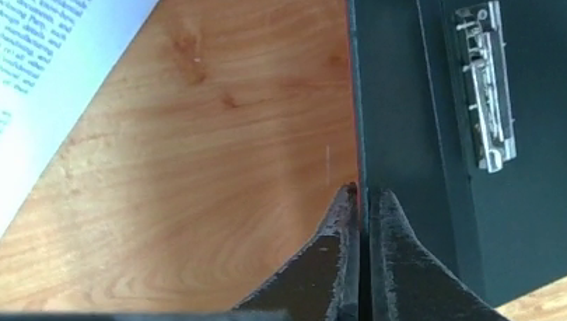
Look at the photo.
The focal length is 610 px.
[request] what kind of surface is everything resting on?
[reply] it's all on a brown wooden surface with visible grain.
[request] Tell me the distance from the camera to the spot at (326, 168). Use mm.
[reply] Depth: 341 mm.
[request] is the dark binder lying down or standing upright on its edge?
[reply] it's lying down on the table.
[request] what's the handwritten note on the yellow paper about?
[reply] the paper is actually white, and its text looks printed rather than handwritten.
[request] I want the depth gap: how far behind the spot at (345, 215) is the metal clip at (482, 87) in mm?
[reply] Roughly 218 mm farther from the camera.
